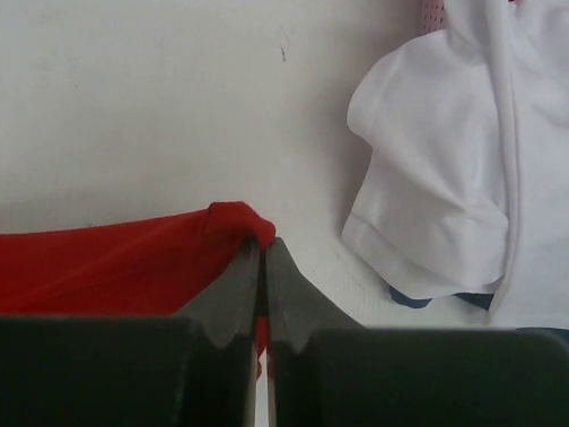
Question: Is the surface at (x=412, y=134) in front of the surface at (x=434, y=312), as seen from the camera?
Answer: Yes.

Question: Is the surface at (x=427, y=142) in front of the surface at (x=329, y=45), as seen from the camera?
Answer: Yes.

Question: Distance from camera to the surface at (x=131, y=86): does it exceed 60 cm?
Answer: No.

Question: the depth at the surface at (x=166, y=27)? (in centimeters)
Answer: 32.9

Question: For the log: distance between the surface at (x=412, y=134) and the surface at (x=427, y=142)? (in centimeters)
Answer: 0.9

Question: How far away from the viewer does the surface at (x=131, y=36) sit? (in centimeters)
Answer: 32.0

